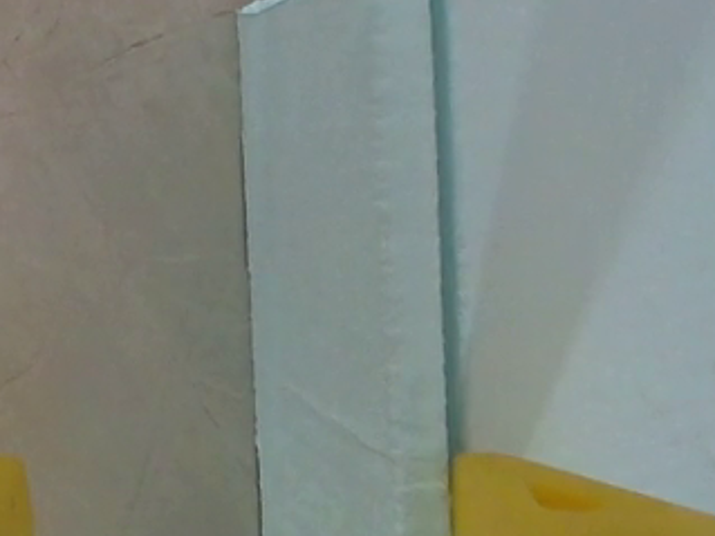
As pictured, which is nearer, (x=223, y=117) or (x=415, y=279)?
(x=415, y=279)

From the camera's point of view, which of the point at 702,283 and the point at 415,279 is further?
the point at 702,283

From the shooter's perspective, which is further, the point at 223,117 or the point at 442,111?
the point at 223,117

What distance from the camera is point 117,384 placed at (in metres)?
0.112

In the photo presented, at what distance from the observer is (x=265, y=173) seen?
4.53 inches

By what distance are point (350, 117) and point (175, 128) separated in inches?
1.27

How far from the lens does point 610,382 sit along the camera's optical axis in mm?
109

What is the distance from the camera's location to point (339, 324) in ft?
0.328

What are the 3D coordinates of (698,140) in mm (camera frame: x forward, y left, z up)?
(114, -42, 16)

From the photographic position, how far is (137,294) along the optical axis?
113 millimetres

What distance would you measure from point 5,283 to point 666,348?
3.14 inches

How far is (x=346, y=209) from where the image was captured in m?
0.096

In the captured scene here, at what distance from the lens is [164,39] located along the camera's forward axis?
0.367ft

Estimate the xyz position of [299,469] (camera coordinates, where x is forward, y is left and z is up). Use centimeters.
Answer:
(11.4, 0.8, -2.5)

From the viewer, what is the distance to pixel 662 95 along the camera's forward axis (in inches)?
4.33

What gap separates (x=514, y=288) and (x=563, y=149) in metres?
0.017

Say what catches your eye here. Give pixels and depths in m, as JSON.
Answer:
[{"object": "box", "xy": [344, 346], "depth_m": 0.099}]
